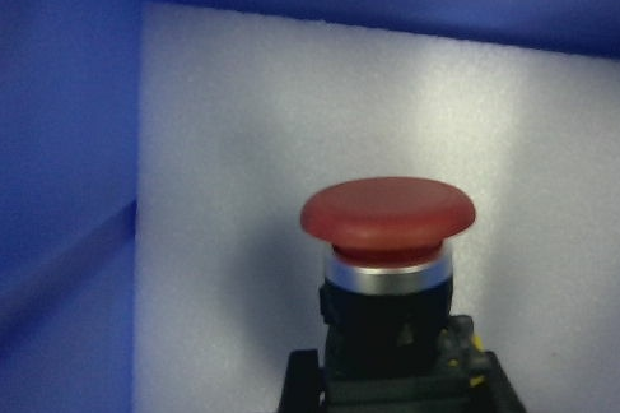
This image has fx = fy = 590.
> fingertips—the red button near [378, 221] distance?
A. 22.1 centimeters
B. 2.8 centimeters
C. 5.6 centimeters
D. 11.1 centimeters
C
